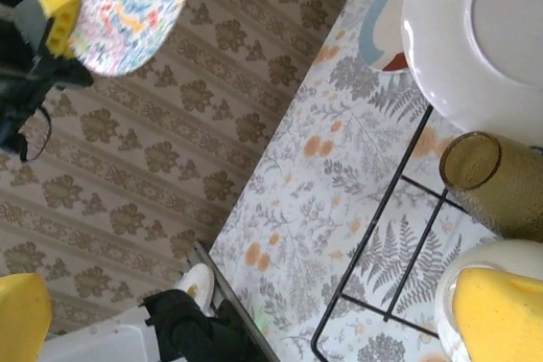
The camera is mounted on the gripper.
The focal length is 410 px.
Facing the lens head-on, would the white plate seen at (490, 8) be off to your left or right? Left
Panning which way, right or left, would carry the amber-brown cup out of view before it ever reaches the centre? Left
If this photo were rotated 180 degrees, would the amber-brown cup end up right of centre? No
